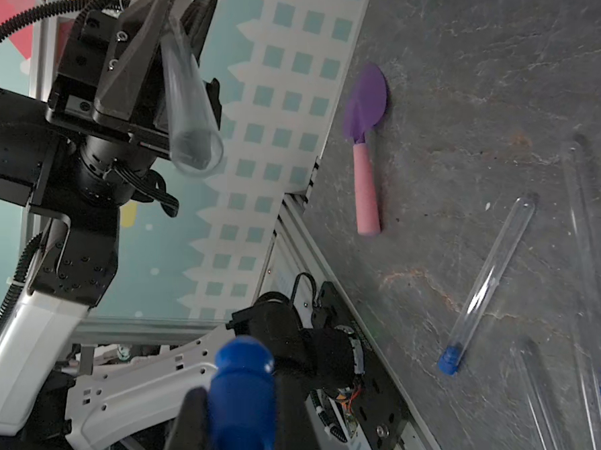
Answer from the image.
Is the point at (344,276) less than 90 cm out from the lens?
Yes.
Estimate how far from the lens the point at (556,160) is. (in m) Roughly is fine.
0.36 m.
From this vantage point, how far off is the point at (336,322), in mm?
611 mm.
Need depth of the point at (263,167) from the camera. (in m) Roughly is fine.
0.77 m.
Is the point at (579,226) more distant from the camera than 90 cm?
No.
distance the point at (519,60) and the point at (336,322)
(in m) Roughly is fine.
0.36 m.
